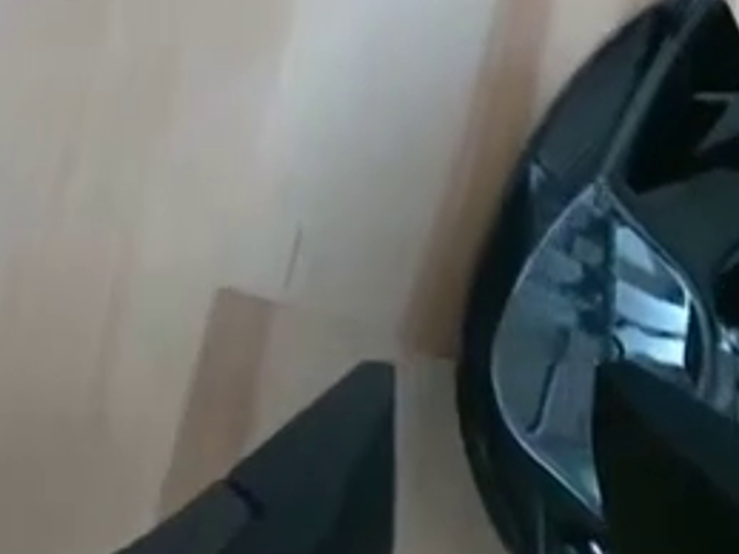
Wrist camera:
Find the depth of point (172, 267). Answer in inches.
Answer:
It's about 4.7 inches away.
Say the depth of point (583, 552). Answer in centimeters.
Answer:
Close to 11.7 centimeters.
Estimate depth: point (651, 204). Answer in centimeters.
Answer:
It's about 13.3 centimeters away.
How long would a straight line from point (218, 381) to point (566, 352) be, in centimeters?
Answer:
4.6 centimeters
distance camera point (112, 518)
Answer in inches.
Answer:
The camera is 4.4 inches from point (112, 518).
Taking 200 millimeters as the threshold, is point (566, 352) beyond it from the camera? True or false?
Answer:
false
